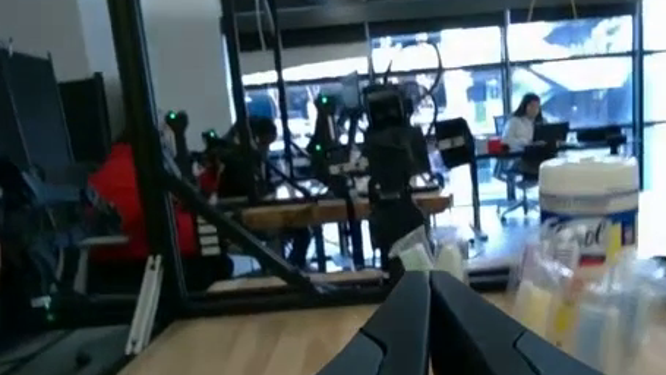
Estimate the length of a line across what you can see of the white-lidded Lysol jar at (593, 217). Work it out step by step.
Physical size ≈ 9.7 cm
Endpoints: (542, 217), (637, 217)
Size in the image = 637 - 542 = 95 px
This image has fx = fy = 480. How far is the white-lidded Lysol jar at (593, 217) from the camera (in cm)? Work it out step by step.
Distance = focal length * physical size / size in the image = 480 * 9.7 / 95 = 49.0 cm
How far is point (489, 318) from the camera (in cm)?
8.0
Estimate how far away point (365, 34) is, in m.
4.345
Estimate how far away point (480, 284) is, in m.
0.743
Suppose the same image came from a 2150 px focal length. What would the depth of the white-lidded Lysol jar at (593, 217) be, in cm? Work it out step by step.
Distance = focal length * physical size / size in the image = 2150 * 9.7 / 95 = 219.5 cm
